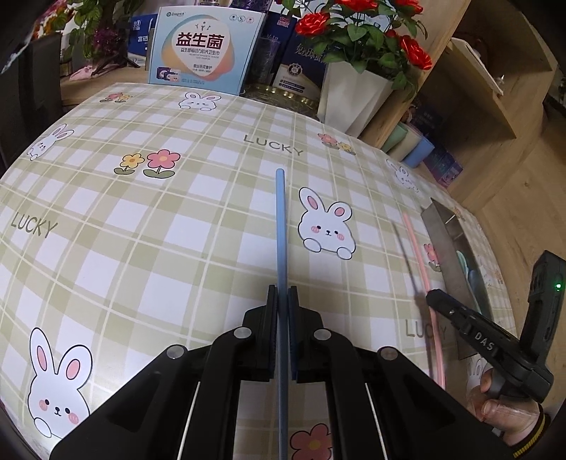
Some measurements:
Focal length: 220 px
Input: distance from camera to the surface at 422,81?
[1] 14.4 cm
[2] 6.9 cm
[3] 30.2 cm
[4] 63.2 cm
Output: 3
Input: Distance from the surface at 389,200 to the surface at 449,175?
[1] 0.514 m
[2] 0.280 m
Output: 1
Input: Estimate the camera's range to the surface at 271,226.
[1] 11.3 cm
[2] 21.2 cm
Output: 2
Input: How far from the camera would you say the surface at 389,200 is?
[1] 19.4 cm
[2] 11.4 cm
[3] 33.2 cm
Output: 3
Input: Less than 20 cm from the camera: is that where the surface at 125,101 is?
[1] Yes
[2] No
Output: 2
